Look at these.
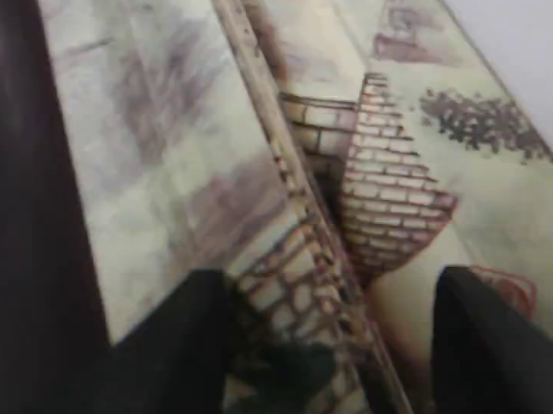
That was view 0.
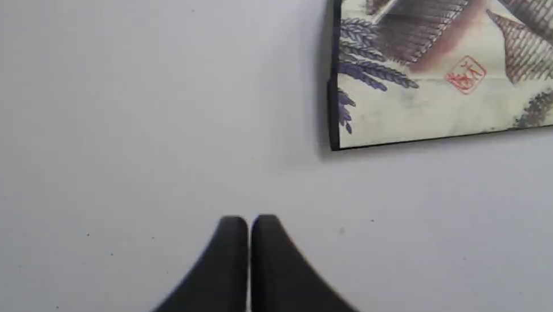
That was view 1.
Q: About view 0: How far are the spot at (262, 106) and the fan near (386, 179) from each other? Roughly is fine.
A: 3 centimetres
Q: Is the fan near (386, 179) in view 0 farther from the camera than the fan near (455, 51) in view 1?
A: No
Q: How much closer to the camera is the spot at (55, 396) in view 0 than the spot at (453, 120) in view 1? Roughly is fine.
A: 16 centimetres
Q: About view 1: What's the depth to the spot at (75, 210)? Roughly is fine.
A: 23 centimetres
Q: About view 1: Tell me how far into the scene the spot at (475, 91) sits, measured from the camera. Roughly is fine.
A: 24 centimetres
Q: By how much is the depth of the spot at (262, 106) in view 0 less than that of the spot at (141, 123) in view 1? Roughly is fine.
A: 12 centimetres
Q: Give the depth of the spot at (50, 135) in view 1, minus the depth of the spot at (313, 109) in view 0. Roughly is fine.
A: 9 centimetres
